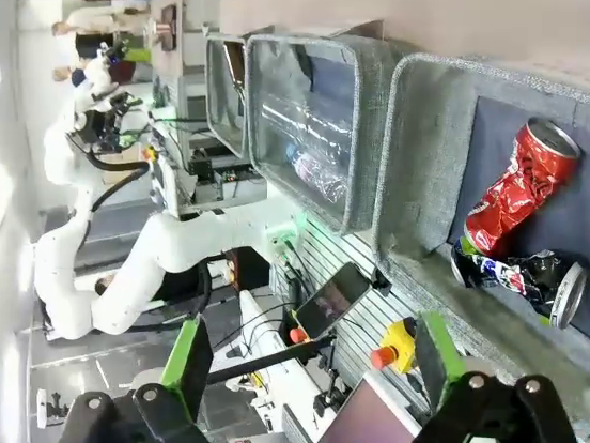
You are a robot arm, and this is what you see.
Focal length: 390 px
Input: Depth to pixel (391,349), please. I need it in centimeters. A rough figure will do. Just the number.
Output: 67
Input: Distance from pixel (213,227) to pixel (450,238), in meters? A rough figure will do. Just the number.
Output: 0.66
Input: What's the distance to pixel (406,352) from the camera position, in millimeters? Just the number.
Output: 646
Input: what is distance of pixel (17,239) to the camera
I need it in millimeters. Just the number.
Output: 3623
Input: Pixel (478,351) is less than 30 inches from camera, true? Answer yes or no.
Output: Yes.
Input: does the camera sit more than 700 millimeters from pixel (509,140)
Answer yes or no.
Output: No.
